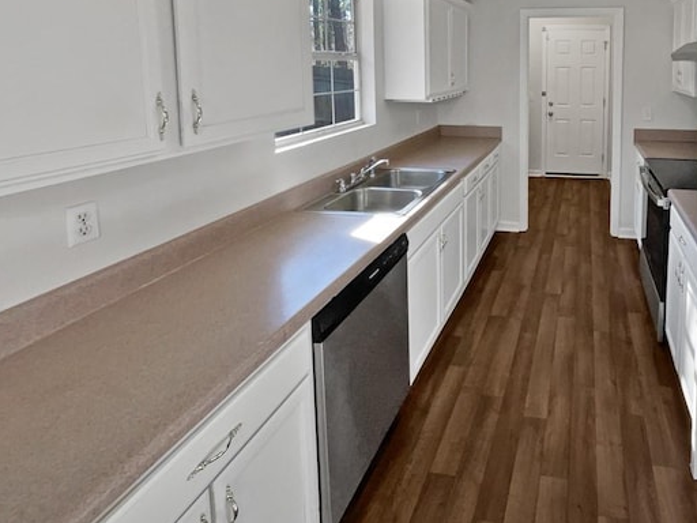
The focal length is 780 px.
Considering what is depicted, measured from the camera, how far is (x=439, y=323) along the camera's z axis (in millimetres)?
4170

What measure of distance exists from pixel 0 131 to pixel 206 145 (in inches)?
30.0

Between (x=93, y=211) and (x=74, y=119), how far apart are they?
1.83 feet

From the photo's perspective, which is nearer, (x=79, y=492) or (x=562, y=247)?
(x=79, y=492)

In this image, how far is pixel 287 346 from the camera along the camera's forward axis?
2.05m

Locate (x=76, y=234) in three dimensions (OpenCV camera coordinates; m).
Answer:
(-0.72, -0.07, 2.06)

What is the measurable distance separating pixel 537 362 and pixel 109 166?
9.48 ft

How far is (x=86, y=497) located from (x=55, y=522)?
0.23 feet

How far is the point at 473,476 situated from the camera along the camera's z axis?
297cm

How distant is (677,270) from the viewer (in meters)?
3.66

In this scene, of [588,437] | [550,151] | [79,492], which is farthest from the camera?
[550,151]

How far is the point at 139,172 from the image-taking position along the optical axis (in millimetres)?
2347

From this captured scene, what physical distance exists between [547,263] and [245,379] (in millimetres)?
4661

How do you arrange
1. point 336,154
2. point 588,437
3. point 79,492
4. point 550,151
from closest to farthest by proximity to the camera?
point 79,492
point 588,437
point 336,154
point 550,151

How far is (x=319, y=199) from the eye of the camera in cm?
388

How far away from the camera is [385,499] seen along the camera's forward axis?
2830 millimetres

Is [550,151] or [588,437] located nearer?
[588,437]

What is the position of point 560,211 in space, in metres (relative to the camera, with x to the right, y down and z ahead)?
(2.20, -0.52, 8.02)

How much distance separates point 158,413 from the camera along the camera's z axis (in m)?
1.51

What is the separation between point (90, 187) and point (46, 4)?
679 millimetres

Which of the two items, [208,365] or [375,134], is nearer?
[208,365]

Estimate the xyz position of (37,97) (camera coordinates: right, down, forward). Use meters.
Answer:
(-0.60, -0.32, 1.51)

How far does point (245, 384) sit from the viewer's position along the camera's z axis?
179 centimetres
